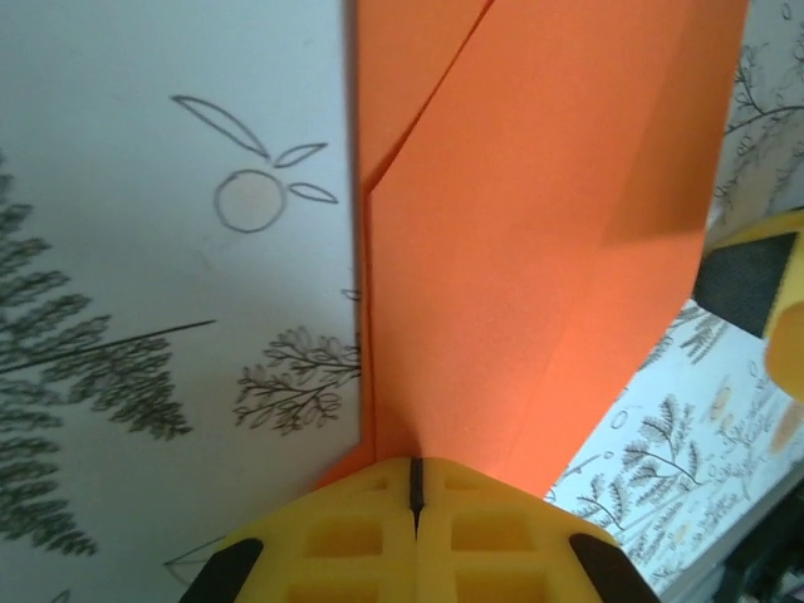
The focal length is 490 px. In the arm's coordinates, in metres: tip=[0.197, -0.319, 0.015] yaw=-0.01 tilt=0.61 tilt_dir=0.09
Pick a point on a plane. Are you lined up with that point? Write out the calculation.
Plane: pixel (554, 250)
Spot straight below the gripper: (409, 475)
Gap right in the image ≈ 0.033 m
Gap up in the image ≈ 0.040 m
Image right, in the arm's axes = (cos(yaw), sin(yaw)) = (cos(-0.01), sin(-0.01)) = (1.000, -0.010)
Image up, in the arm's axes = (-sin(yaw), cos(yaw)) = (0.010, 1.000)
Move = gap right * image right + gap up * image up = 0.033 * (1.000, -0.010) + 0.040 * (0.010, 1.000) = (0.033, 0.040) m
Target = tip + move = (0.197, -0.319) + (0.033, 0.040) = (0.230, -0.279) m
Distance to move = sqrt(0.033^2 + 0.040^2) = 0.052 m
Lined up (within 0.02 m)? 0.052 >= 0.02, so no
